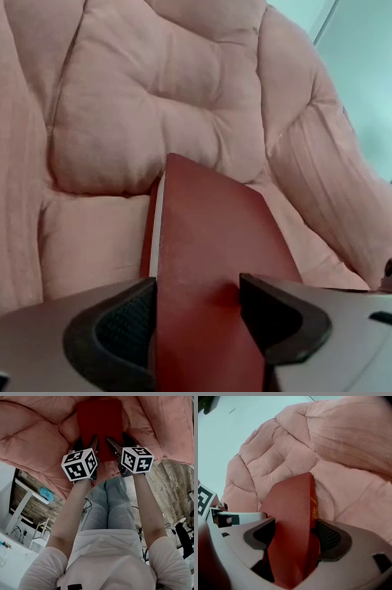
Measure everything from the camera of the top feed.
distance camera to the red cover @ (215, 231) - 11.5 cm
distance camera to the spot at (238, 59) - 23.8 cm
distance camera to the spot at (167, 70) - 18.4 cm
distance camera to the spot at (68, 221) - 10.6 cm
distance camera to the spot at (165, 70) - 18.3 cm
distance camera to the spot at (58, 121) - 11.0 cm
